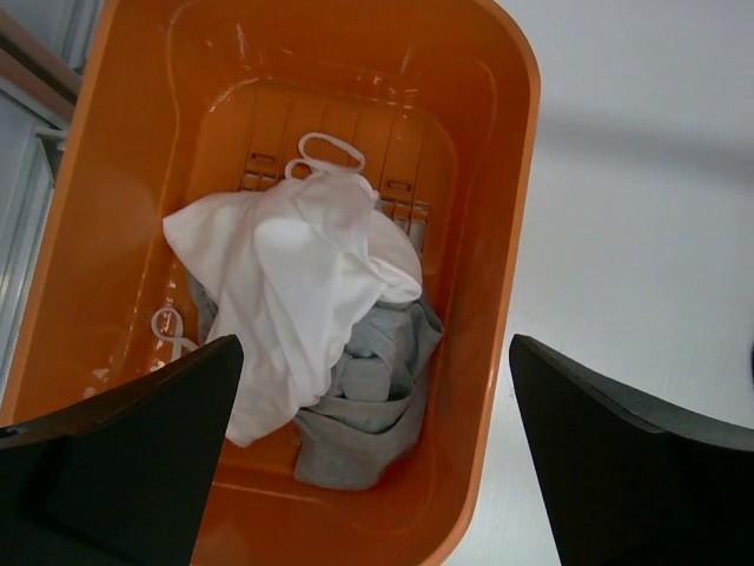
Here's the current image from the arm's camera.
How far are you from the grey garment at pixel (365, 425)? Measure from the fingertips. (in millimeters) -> Around 240 mm
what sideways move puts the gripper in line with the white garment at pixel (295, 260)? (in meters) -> 0.059 m to the left
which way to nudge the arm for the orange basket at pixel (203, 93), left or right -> Left
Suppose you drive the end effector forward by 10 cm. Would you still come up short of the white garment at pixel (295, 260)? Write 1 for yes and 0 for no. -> 1
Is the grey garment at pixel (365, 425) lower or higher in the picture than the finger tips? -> Lower
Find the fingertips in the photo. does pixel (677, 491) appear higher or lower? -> Lower
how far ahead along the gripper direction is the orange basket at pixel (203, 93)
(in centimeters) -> Around 30.1 cm
